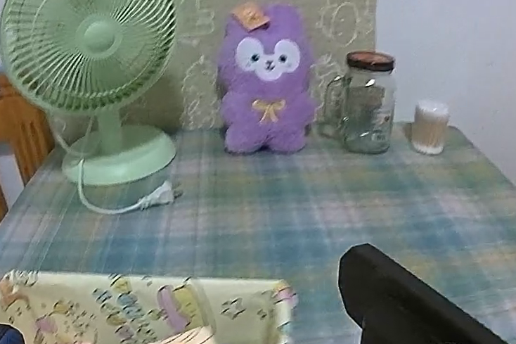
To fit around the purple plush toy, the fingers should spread 12.8 centimeters.
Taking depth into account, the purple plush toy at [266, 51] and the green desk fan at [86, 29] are 26.3 centimeters apart.
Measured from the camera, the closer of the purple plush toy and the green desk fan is the green desk fan.
